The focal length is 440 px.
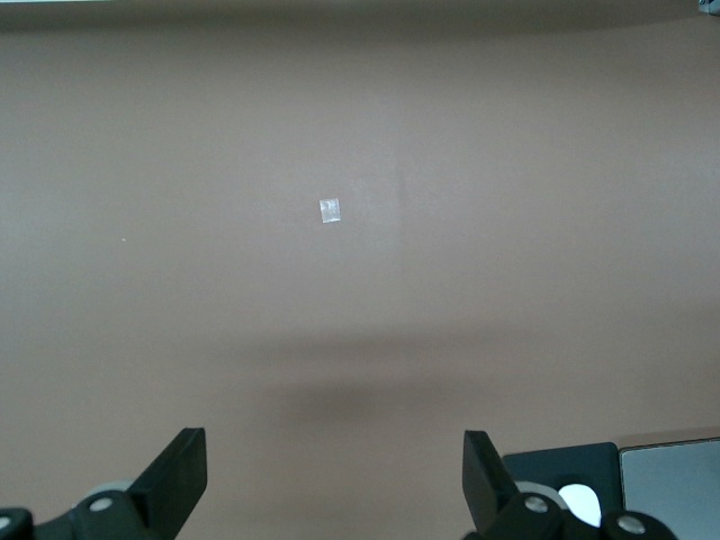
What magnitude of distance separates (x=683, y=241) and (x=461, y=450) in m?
0.413

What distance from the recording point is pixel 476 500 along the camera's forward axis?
128 millimetres

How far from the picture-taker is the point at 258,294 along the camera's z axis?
0.586m

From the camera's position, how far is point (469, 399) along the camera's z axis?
594 millimetres

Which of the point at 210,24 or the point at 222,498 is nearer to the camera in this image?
the point at 210,24

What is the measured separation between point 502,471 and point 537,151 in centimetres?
54.0

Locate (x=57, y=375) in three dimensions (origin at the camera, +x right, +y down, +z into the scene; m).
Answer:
(-0.418, 0.137, 0.591)

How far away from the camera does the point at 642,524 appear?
0.306ft

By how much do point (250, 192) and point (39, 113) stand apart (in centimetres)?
29.7

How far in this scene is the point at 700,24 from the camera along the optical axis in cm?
56.4

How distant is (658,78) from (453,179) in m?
0.300

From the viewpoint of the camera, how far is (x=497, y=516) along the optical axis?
4.13 inches

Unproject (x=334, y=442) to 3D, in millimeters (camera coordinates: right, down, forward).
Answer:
(-40, 230, 597)

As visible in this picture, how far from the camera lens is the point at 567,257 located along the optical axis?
583 millimetres

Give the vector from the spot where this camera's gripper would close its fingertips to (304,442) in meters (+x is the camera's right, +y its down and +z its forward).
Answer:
(-0.071, 0.168, 0.432)

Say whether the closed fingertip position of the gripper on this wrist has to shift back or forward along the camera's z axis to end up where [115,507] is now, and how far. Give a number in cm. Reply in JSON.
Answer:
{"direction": "back", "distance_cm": 5.9}

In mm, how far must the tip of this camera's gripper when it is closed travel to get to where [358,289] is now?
424

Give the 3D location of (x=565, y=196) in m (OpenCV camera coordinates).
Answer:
(0.269, -0.105, 0.579)

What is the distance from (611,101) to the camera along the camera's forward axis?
1.872 feet

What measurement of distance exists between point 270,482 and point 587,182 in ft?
1.942

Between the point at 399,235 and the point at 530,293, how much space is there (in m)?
0.192

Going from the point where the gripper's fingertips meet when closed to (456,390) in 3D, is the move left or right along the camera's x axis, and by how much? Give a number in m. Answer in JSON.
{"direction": "right", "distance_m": 0.137}

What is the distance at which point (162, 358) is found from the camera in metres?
0.590
